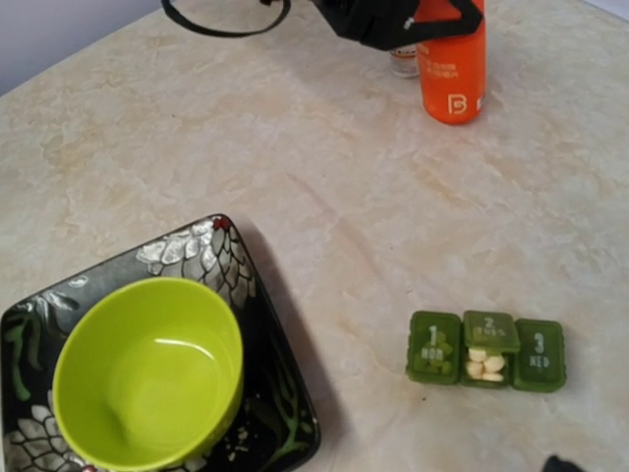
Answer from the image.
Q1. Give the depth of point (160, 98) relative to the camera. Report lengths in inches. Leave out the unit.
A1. 20.2

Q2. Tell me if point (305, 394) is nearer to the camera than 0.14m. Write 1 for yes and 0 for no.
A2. 0

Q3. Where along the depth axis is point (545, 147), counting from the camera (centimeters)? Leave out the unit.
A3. 38.0

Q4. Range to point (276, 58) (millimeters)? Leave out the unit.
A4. 518

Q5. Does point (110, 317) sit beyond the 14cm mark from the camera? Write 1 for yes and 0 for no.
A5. 1

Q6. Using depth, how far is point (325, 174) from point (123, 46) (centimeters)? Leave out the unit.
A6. 38.3

